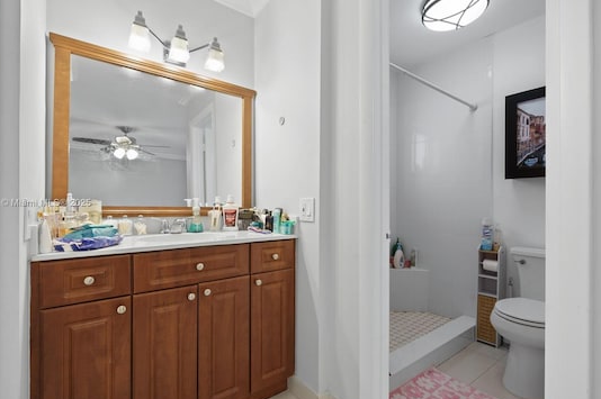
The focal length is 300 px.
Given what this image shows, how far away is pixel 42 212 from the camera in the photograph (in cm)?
128

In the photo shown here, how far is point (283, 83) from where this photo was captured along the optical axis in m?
1.89

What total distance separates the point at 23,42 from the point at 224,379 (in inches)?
61.2

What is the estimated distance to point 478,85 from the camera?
256 centimetres

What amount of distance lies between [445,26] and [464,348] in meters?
2.43

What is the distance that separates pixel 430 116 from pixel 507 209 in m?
1.10

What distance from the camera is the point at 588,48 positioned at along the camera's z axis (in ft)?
2.55

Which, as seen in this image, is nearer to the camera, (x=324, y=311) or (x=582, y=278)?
(x=582, y=278)

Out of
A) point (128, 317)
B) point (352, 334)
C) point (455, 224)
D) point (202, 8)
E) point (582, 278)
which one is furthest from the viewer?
point (455, 224)

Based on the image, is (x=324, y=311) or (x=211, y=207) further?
(x=211, y=207)

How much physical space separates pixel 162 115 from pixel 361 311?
1.60 meters

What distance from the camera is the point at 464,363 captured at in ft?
6.63

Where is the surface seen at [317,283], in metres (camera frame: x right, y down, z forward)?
(0.10, 0.45, 1.60)

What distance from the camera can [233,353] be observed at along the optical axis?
1.50 m

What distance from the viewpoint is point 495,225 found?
8.00 ft

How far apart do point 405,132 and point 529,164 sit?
3.92 ft

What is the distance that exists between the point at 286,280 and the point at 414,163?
2004 millimetres

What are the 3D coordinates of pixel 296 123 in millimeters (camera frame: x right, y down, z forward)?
(-19, -447, 1766)

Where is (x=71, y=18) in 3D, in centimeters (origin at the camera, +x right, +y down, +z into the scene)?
(-116, -92, 157)

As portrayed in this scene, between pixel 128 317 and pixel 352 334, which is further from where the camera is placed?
pixel 352 334

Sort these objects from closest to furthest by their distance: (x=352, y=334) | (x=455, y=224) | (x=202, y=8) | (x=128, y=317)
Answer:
(x=128, y=317) < (x=352, y=334) < (x=202, y=8) < (x=455, y=224)

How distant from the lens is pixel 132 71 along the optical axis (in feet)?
5.73

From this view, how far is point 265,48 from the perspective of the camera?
207cm
